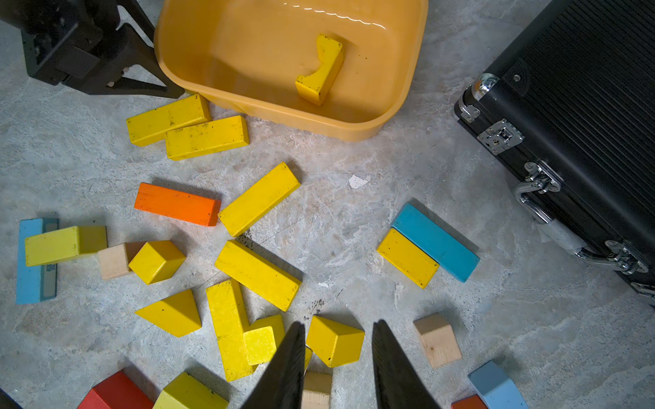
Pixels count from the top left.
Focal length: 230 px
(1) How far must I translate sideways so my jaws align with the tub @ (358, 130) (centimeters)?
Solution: right: 2.2
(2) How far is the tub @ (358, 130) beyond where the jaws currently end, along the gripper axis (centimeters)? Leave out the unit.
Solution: 14.2
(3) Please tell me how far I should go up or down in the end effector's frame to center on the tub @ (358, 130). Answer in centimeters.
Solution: up: 5.1
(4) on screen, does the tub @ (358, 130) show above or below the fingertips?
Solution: above
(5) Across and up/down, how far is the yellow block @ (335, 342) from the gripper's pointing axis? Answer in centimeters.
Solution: right: 0.3 / down: 12.0
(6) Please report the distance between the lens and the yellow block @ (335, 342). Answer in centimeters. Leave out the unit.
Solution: 21.8
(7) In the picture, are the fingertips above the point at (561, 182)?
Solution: no
